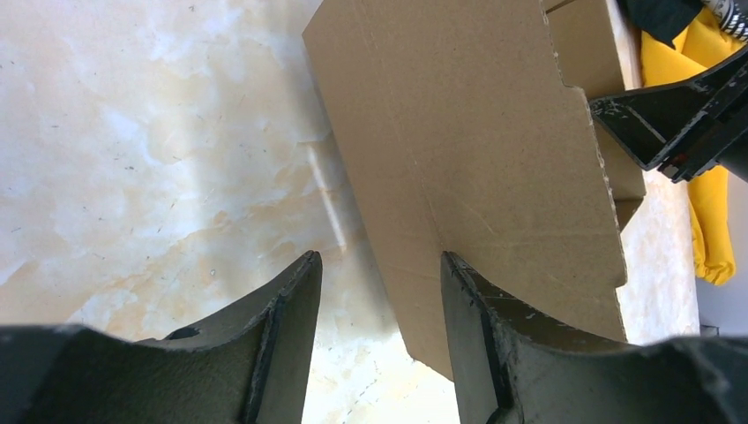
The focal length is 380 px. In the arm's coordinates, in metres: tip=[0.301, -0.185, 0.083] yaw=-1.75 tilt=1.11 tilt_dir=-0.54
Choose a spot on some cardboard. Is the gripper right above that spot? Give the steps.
Cardboard: at (463, 128)
Spot straight below the gripper: (305, 260)
Error right in the image ≈ 0.011 m
Error up in the image ≈ 0.046 m
Image right, in the arm's axes = (cos(yaw), sin(yaw)) = (cos(-1.75), sin(-1.75)) = (-0.178, -0.984)
Image up, in the arm's axes = (-sin(yaw), cos(yaw)) = (0.984, -0.178)
Move = error right × image right + error up × image up = 0.011 × (-0.178, -0.984) + 0.046 × (0.984, -0.178) = (0.043, -0.019) m
Target = tip + move = (0.301, -0.185) + (0.043, -0.019) = (0.344, -0.204) m
Distance to move = √(0.043² + (-0.019)²) = 0.047 m
Lined up (within 0.02 m)? 0.047 ≥ 0.02, so no
